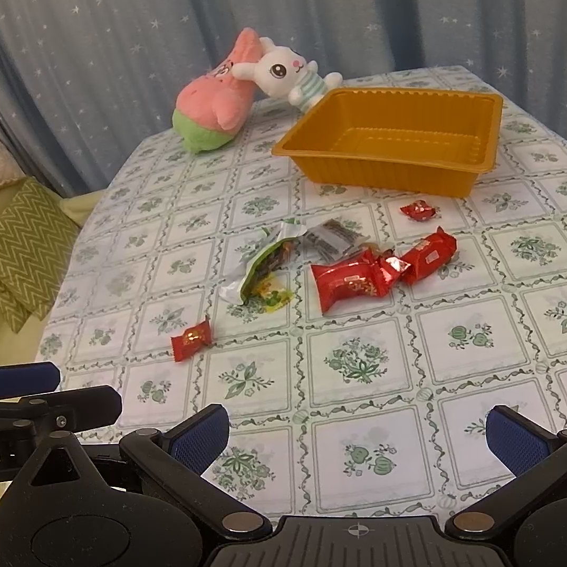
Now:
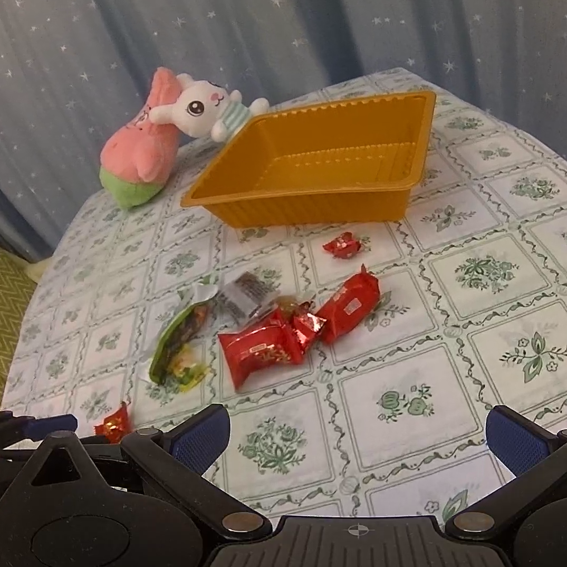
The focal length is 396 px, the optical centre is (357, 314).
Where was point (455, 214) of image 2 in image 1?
[511, 201]
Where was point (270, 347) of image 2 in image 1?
[362, 279]
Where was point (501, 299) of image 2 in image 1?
[546, 270]
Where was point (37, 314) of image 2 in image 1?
[94, 237]
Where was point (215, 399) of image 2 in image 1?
[301, 320]
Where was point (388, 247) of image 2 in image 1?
[456, 218]
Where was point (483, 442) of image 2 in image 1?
[530, 372]
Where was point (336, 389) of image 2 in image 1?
[414, 320]
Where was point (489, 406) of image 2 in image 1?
[535, 348]
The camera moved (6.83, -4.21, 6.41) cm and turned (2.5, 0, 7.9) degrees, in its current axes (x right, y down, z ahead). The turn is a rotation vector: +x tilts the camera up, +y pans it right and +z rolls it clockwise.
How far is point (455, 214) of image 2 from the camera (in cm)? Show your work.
Match in image 1: (511, 201)
Lens distortion: too large to triangulate
Estimated depth ≈ 38.0 cm
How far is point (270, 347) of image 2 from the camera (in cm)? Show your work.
Match in image 1: (362, 279)
Lens distortion: small
Corrected for the turn = (362, 279) rotated by (-2.5, 0, -7.9) degrees = (358, 296)
Parallax in x = 358 - 270 = 88 px
Pixels from centre = 358 - 357 = 1 px
Depth = (focal length × move right - pixels from centre × move ahead) / parallax = (396 × 6.83 - 1 × 6.41) / 88 = (2704.68 - 6.41) / 88 = 2698.27 / 88 = 30.7 cm
